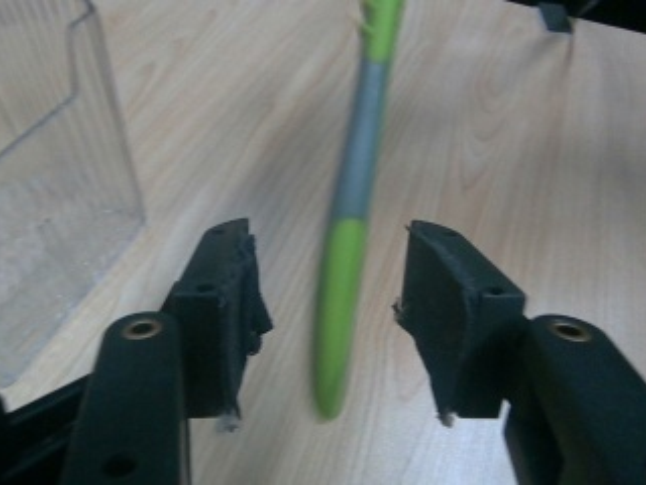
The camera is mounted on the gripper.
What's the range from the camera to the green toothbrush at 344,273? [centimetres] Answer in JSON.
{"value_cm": 20.9}
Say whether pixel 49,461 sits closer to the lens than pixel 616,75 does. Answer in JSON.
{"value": true}
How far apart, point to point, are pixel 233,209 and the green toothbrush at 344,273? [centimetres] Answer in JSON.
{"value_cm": 6.7}
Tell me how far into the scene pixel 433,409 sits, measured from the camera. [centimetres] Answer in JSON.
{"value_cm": 17.7}
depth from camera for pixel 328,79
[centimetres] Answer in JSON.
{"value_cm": 30.1}
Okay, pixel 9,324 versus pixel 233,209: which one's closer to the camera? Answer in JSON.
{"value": "pixel 9,324"}
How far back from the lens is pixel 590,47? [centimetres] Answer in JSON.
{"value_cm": 35.8}
